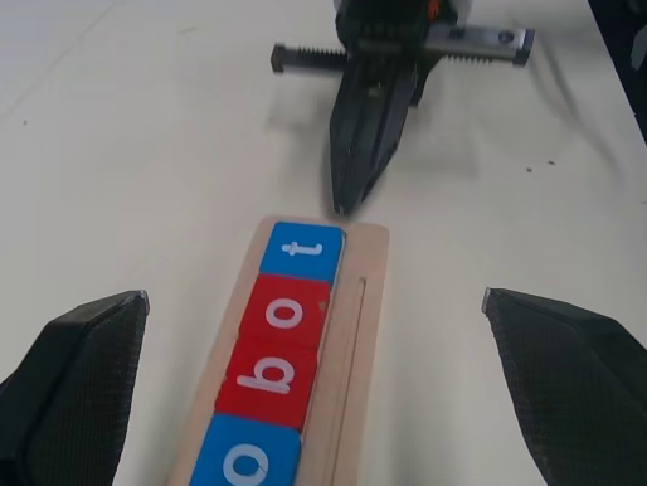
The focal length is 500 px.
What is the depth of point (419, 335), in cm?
19.9
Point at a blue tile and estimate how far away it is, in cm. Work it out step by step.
Position in the image: (242, 482)
Edge pixels: (199, 458), (292, 482)
Size in the image = √((292 - 199)² + (482 - 458)²) = 96 px
Actual size ≈ 3.2 cm
Depth = focal length × actual size / size in the image = 500 × 3.2 / 96 = 16.7 cm
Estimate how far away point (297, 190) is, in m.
0.26
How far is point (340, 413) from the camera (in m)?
0.18
